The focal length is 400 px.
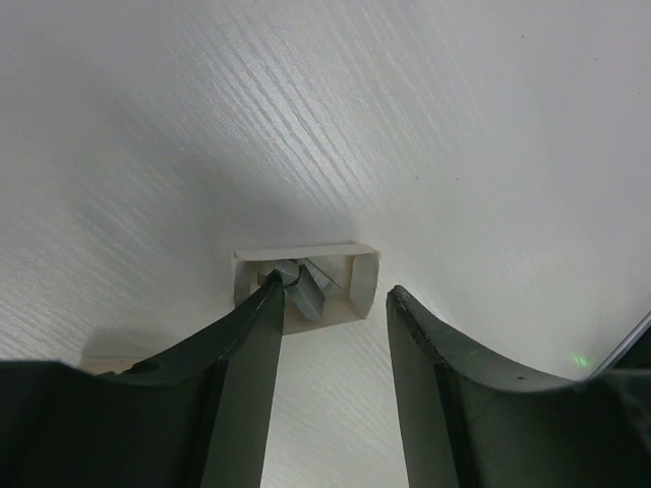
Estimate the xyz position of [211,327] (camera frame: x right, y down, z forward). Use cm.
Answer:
(-3.0, 2.1, 9.9)

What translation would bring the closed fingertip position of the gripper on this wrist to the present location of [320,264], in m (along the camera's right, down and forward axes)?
(-0.005, -0.011, 0.016)

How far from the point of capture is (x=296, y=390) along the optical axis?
0.179 meters

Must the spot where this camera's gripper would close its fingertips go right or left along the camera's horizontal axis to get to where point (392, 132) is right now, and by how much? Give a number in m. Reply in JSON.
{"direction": "right", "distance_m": 0.024}

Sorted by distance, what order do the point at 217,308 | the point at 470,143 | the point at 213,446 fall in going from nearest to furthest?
the point at 213,446, the point at 217,308, the point at 470,143

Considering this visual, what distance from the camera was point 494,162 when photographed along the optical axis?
0.186 m

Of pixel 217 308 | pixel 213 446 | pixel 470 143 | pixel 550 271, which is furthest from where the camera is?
pixel 550 271

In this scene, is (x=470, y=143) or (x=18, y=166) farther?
(x=470, y=143)

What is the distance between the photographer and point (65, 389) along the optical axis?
37mm

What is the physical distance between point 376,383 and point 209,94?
0.151m

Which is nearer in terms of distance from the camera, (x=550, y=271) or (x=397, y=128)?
(x=397, y=128)

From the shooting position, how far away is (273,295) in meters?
0.129

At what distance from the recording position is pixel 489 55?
16.7cm

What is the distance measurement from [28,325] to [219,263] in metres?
0.063

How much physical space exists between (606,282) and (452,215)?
0.145 metres

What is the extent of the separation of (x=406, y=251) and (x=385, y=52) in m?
0.083

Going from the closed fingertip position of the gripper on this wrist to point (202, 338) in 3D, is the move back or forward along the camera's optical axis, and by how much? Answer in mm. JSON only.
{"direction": "back", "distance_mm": 57}

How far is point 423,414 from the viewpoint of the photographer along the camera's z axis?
3.48 inches

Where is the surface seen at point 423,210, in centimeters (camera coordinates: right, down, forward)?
(4.2, -1.5, 17.8)

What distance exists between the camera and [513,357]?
238 mm

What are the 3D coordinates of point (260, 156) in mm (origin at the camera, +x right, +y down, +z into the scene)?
(-25, -31, 141)

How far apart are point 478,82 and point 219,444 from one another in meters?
0.166

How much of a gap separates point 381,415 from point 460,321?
64 millimetres

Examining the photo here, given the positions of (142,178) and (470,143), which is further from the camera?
(470,143)

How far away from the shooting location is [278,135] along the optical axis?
0.464 feet

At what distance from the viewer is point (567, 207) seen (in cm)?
21.7

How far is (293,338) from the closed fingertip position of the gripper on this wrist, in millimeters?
34
